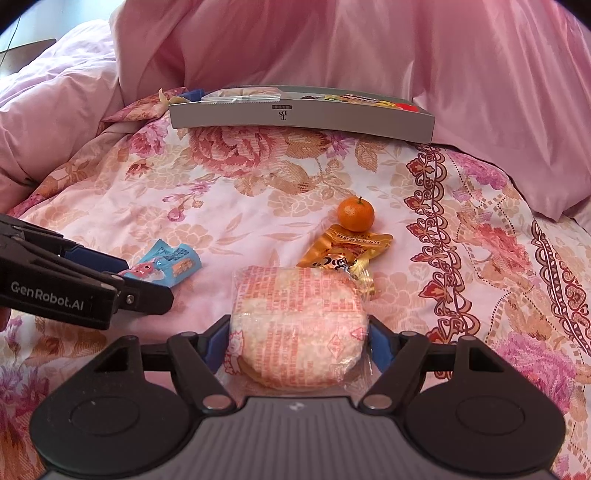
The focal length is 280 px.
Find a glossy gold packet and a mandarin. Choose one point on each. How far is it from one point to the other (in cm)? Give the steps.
Glossy gold packet: pixel (347, 247), depth ~ 21.3 cm
Mandarin: pixel (355, 214), depth ~ 24.1 cm
Gap across the image ~ 3.4 cm
Depth gap = 24.1 - 21.3 = 2.8 cm
Distance = sqrt(gap across the image**2 + depth gap**2) = sqrt(3.4**2 + 2.8**2) = 4.4 cm
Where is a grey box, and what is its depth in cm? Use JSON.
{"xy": [301, 115], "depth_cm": 27.9}
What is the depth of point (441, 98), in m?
0.42
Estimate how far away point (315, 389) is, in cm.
10.2
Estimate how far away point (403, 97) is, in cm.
42.1
